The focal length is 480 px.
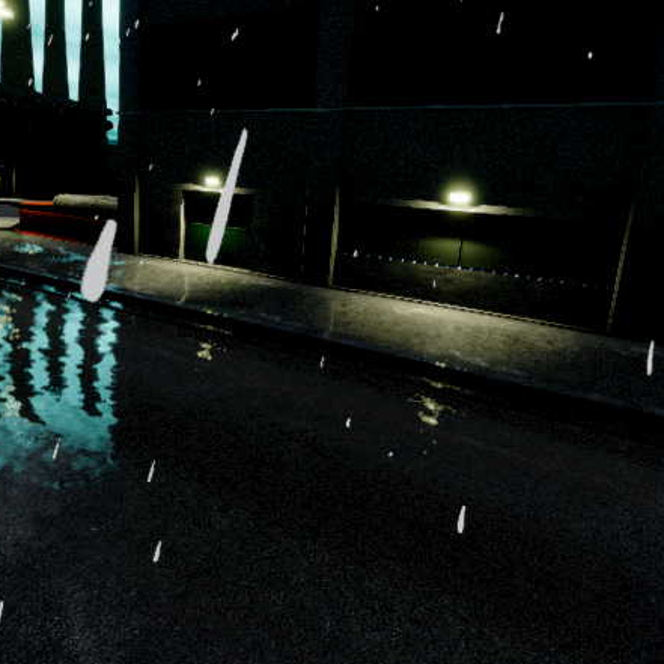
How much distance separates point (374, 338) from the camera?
1083 centimetres

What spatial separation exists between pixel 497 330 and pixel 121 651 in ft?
32.0

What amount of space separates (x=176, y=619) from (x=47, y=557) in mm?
1160

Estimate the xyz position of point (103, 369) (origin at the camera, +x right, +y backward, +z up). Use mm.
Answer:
(-3430, -7075, -533)

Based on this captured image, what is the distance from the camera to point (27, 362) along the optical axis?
23.1 ft

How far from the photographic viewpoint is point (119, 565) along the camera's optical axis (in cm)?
368

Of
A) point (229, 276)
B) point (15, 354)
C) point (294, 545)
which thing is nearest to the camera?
point (294, 545)

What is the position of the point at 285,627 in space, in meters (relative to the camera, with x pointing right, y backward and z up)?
(-0.32, -3.39, -1.90)

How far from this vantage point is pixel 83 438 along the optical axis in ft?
17.1

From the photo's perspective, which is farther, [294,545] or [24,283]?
[24,283]

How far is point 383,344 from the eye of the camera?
1046 cm

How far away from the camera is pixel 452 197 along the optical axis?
40.8ft

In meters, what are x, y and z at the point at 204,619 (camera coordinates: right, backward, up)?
(-0.85, -3.36, -1.86)

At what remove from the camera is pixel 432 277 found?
13.2 meters

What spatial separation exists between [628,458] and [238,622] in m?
5.04

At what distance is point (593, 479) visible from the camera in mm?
5670

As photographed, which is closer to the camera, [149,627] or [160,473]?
[149,627]

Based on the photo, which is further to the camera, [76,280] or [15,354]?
[76,280]

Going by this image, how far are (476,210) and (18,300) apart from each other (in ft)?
36.6

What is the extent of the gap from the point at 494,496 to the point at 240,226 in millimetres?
12543

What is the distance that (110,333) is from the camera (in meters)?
8.70

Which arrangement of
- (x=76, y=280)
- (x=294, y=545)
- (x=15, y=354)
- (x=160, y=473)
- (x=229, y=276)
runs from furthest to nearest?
(x=229, y=276) > (x=76, y=280) > (x=15, y=354) > (x=160, y=473) > (x=294, y=545)

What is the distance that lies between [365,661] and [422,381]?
191 inches
